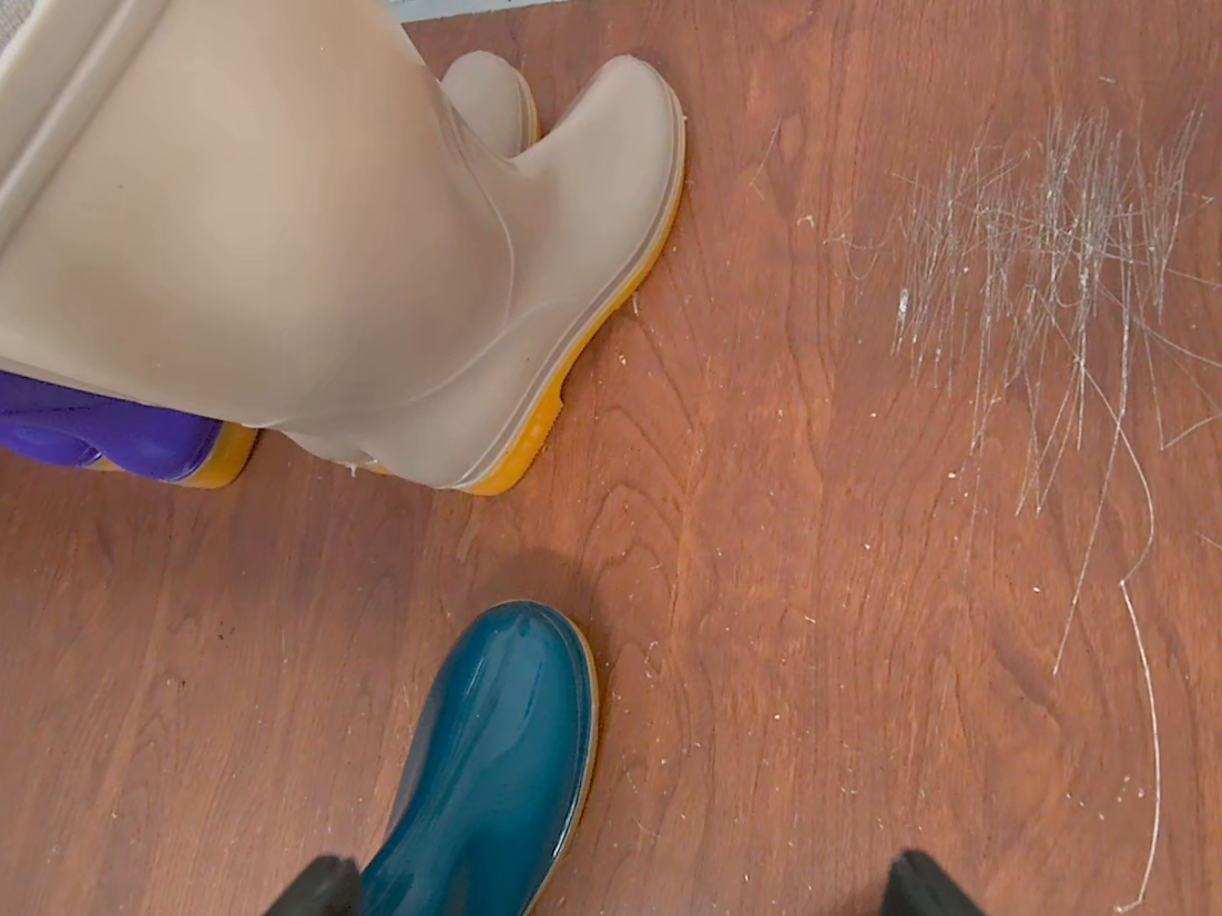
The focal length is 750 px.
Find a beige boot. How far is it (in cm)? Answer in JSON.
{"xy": [204, 212], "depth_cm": 20.8}
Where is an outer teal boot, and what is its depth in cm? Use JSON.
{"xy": [499, 761], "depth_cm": 31.4}
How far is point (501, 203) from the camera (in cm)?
32.5
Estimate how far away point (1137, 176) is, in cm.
33.7
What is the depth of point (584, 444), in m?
0.39
